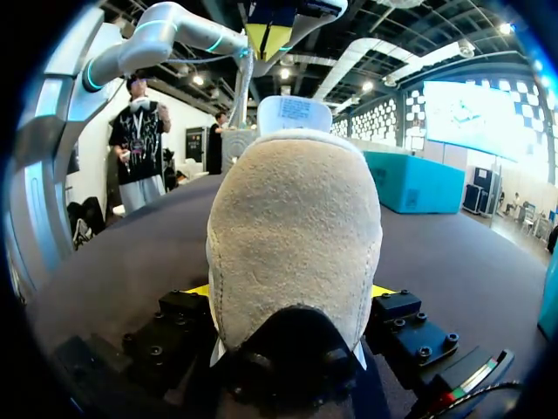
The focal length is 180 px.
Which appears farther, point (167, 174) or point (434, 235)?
point (167, 174)

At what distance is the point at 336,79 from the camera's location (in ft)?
15.733

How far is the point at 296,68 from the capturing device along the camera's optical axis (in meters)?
4.845

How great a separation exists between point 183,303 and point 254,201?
0.059 metres

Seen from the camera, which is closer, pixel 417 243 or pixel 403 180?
pixel 417 243

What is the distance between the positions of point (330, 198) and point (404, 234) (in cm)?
28.9

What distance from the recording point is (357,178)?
0.065 metres

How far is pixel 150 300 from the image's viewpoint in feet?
0.382

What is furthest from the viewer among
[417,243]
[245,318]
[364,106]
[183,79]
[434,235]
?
[364,106]

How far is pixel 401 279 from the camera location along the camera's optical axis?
16.7cm

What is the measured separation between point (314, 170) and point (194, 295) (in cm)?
8.2

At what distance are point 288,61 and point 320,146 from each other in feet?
20.977

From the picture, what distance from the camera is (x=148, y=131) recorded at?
97.9 cm

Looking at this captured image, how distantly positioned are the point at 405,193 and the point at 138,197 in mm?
1581

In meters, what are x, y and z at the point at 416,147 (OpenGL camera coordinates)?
(4.082, 2.173, -4.695)

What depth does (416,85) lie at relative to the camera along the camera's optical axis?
12.768ft

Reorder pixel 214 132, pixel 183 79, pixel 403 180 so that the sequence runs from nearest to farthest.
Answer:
pixel 403 180
pixel 214 132
pixel 183 79

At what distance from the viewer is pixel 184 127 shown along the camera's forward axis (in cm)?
399.3

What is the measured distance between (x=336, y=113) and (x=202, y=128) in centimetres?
518.8

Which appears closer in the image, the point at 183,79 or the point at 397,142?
the point at 183,79

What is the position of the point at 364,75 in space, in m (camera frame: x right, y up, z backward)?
(2.584, 4.875, -4.693)

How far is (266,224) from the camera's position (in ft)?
0.197

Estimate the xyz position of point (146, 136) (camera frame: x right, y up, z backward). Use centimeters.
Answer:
(-109.8, 59.3, -98.2)
